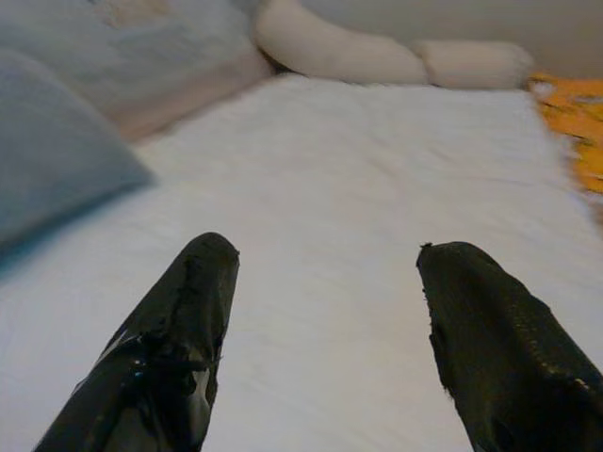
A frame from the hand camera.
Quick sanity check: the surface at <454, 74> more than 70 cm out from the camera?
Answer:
Yes.
